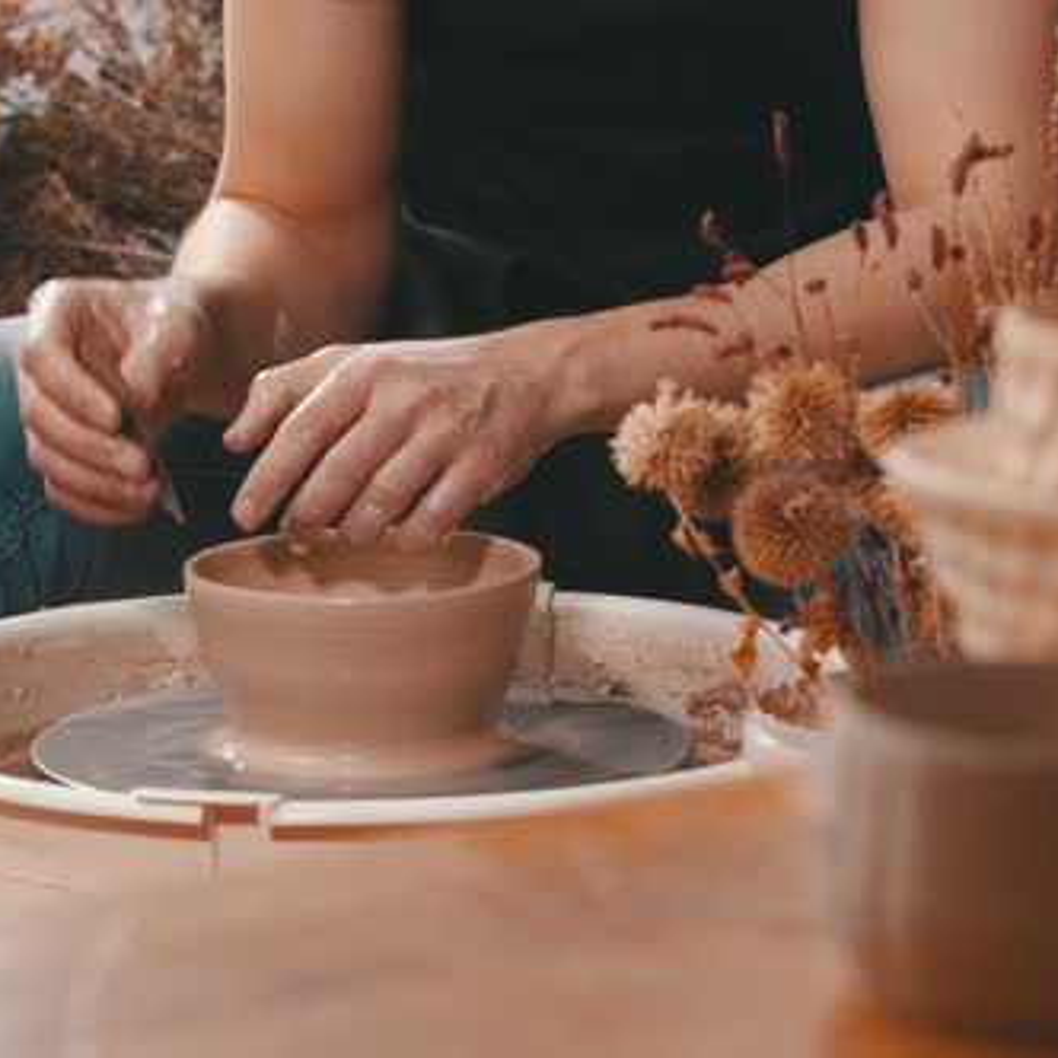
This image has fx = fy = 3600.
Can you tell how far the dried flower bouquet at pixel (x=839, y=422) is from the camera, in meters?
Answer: Approximately 1.462 m
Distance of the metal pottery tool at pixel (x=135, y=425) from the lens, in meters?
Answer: Approximately 1.858 m
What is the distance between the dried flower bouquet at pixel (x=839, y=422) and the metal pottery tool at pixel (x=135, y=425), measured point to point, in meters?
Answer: Approximately 0.517 m
